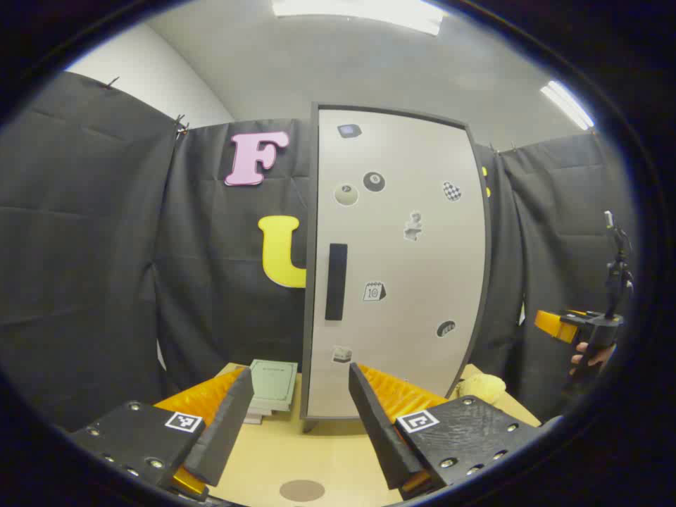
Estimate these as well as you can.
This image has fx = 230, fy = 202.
**Identify whichever of the surface at 428,401 and the dark vertical handle at 336,282 lies farther from the camera.**
The dark vertical handle at 336,282

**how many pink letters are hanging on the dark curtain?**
just one

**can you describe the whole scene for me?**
a tall, light-coloured cabinet with a dark frame and a few stickers on its door stands on a yellowish surface, with black curtains around it. a pink letter and a yellow letter hang to its left, and some books or booklets are stacked below them. two gripper jaws with orange pads reach in from the bottom, and someone's hand is by another gripper-like device on the right.

**What depth would a depth sensor at the camera report for the surface at 290,113?**
Approximately 94.9 inches

**What is the distance between the camera and the tall cabinet at 397,260?**
Approximately 15.5 inches

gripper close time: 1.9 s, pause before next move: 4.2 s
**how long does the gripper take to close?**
1.9 s

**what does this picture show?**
a gripper's view of a pale cabinet door with stickers on it, surrounded by black curtains.

**Of the two, the surface at 302,199 and the surface at 262,379, which is closest to the camera?**
The surface at 262,379

